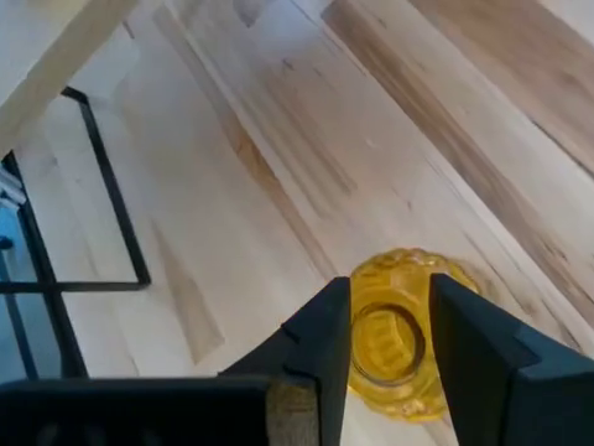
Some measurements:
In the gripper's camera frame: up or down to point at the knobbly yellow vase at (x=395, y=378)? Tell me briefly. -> Down.
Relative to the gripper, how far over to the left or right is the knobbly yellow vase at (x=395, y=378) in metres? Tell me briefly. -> Roughly 0.003 meters right.
